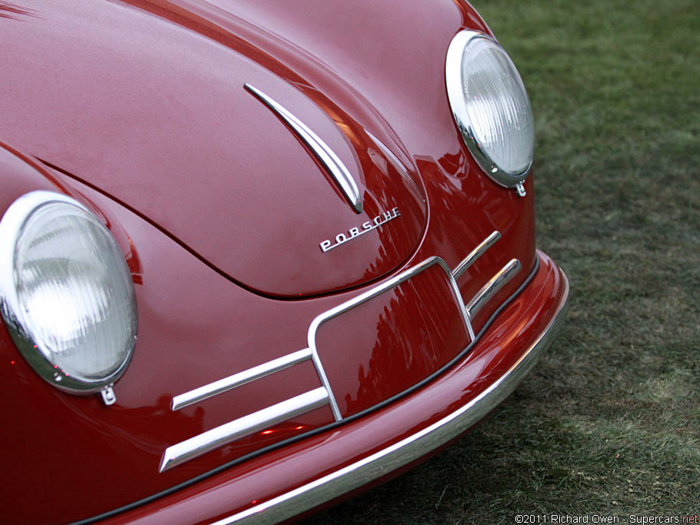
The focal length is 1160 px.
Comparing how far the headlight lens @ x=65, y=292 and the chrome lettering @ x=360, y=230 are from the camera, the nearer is the headlight lens.
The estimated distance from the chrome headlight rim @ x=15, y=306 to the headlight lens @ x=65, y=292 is 0.04 m.
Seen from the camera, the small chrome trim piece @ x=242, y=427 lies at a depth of 1.11 m.
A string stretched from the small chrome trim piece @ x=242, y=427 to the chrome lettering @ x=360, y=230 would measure 0.25 m.
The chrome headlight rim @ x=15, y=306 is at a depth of 1.02 m.
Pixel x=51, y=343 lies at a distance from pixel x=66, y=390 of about 0.05 m.
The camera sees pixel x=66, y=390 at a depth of 1.04 m.
